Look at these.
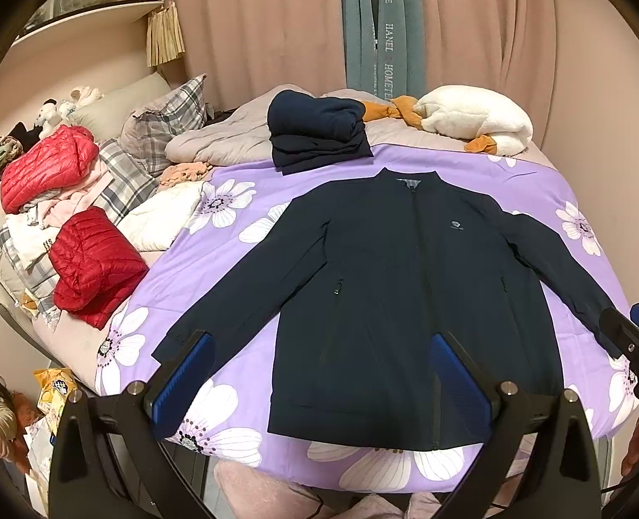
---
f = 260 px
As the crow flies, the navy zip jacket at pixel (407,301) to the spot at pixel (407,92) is 1.337 meters.
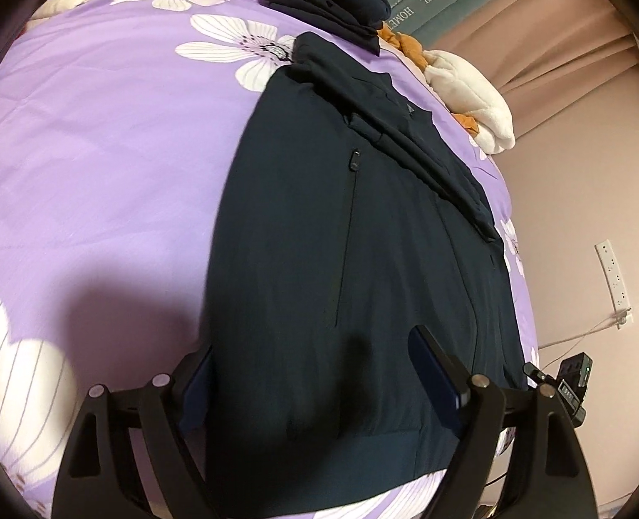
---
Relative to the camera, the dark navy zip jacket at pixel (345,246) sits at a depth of 0.175 meters.
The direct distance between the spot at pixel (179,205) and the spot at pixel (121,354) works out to 0.090 meters.
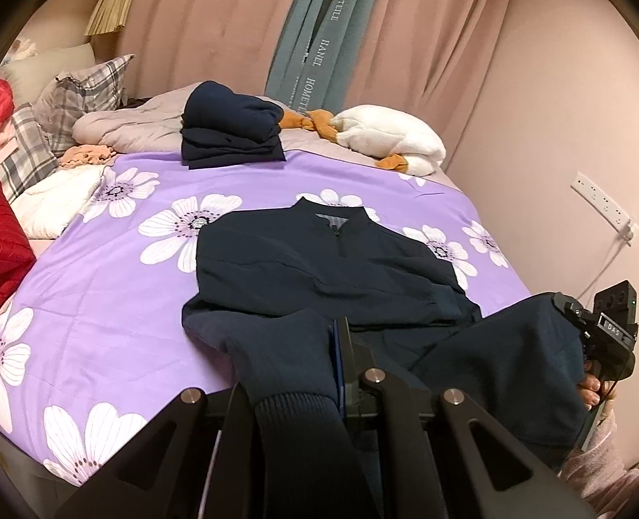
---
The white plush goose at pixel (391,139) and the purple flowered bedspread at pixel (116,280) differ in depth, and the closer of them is the purple flowered bedspread.
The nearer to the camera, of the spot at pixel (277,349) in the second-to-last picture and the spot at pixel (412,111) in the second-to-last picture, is the spot at pixel (277,349) in the second-to-last picture.
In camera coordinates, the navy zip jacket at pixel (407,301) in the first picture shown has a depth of 0.403 meters.
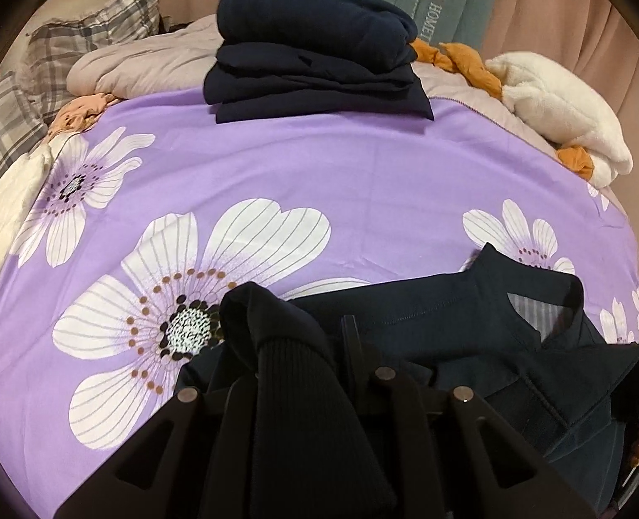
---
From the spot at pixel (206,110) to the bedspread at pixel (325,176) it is 0.219 meters.
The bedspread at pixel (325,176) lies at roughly 0.241 meters from the camera.
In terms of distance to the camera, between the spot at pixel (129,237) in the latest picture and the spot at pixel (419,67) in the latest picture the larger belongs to the spot at pixel (419,67) in the latest picture.
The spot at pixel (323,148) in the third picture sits 0.810 meters from the camera.
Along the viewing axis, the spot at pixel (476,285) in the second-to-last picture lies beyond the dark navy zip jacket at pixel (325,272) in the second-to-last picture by 0.138 meters.
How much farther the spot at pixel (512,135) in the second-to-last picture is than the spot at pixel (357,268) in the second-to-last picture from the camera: 0.600 meters.
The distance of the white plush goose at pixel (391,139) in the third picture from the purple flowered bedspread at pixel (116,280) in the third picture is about 0.933 meters.
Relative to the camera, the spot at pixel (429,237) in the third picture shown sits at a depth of 0.681 meters.
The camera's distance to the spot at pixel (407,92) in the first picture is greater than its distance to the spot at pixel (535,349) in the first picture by 0.885 meters.
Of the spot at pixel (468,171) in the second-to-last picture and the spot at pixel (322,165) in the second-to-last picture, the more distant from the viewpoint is the spot at pixel (468,171) in the second-to-last picture.
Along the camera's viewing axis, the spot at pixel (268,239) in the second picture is 0.143 meters out.
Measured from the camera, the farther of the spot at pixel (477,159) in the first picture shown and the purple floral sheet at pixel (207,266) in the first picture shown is the spot at pixel (477,159) in the first picture shown.
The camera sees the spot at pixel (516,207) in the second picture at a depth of 1.172 meters.
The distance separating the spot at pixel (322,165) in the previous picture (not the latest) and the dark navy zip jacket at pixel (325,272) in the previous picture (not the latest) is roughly 0.465 meters.
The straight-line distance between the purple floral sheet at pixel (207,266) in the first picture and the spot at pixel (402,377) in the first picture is 0.444 meters.
